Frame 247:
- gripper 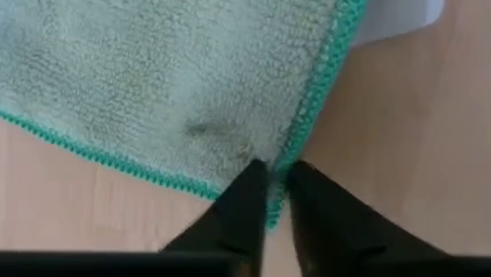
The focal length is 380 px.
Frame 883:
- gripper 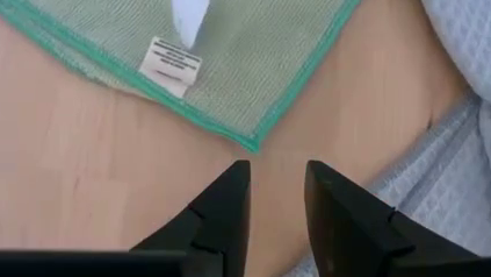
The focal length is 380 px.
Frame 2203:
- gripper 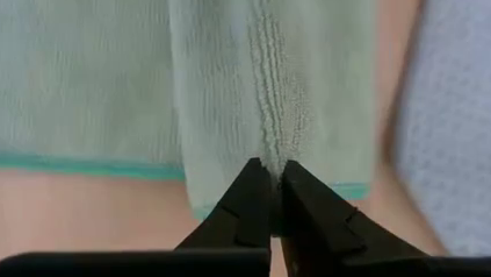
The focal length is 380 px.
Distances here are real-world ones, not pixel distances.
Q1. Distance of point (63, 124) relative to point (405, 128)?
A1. It's about 15.1 centimetres.

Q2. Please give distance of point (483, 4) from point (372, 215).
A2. The distance is about 11.3 centimetres.

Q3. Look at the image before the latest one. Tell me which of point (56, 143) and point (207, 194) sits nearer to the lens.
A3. Looks like point (207, 194).

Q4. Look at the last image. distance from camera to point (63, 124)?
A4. Close to 16.0 centimetres.

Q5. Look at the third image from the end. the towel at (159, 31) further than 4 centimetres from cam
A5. Yes.

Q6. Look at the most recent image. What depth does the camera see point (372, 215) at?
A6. The camera is 17.5 centimetres from point (372, 215).

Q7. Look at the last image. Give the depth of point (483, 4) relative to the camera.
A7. 17.5 centimetres, roughly.

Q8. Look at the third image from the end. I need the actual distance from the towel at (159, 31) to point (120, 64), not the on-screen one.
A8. I'd say 1.6 centimetres.

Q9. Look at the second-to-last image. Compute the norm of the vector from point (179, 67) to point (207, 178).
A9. Roughly 5.7 centimetres in a straight line.

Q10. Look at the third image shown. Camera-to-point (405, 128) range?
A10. I'd say 17.0 centimetres.

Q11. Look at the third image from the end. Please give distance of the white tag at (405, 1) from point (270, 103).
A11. Estimated: 4.3 centimetres.

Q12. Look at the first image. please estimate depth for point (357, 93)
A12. The depth is 9.8 centimetres.

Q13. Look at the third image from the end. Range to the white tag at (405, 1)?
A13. Approximately 9.1 centimetres.

